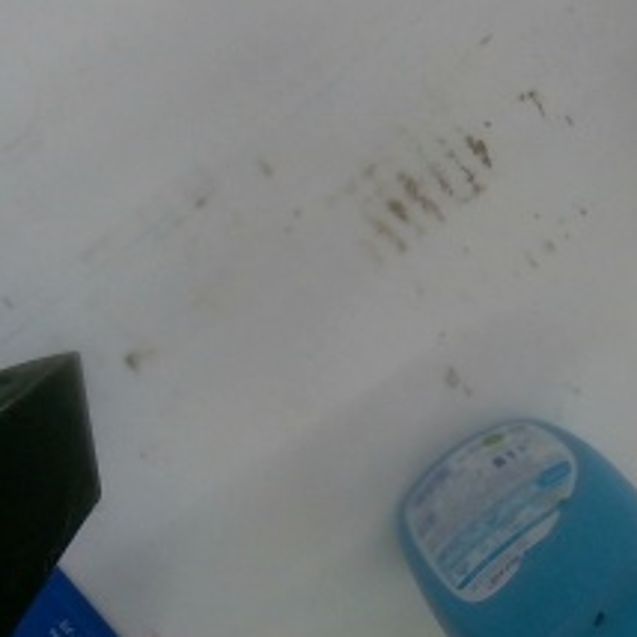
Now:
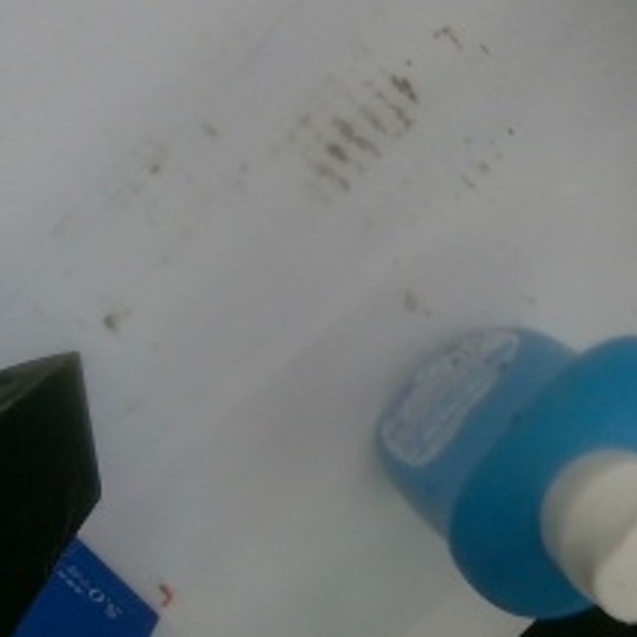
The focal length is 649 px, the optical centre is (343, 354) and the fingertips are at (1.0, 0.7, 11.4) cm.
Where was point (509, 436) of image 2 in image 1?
out of view
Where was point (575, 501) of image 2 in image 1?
out of view
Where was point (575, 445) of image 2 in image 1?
out of view
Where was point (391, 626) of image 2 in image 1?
out of view
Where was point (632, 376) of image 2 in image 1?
out of view
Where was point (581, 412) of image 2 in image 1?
out of view
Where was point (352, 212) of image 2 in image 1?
[405, 277]
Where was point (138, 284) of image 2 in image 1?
[166, 324]
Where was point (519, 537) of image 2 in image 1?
out of view
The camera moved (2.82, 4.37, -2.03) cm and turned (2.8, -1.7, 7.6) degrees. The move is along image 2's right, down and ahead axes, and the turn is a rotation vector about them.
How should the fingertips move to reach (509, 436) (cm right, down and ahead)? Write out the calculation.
In image 1: out of view, so can't triangulate
Estimated depth ≈ 16.3 cm
Right of the camera = (x - centre x) × depth / focal length = (509 - 343) × 16.3 / 649 = 4.2 cm
Down from the camera = (y - centre y) × depth / focal length = (436 - 354) × 16.3 / 649 = 2.1 cm
Offset = (right, down, depth) - fingertips = (4.2, 2.1, 16.3) - (1.0, 0.7, 11.4) = (3.2, 1.4, 4.9) cm
Would closing now pinch that exact spot? no
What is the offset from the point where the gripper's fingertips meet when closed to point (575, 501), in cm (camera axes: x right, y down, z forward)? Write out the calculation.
In image 1: out of view, so can't triangulate
Estimated depth ≈ 13.6 cm
Right of the camera = (x - centre x) × depth / focal length = (575 - 343) × 13.6 / 649 = 4.9 cm
Down from the camera = (y - centre y) × depth / focal length = (501 - 354) × 13.6 / 649 = 3.1 cm
Offset = (right, down, depth) - fingertips = (4.9, 3.1, 13.6) - (1.0, 0.7, 11.4) = (3.9, 2.4, 2.2) cm
Would closing now pinch that exact spot? no
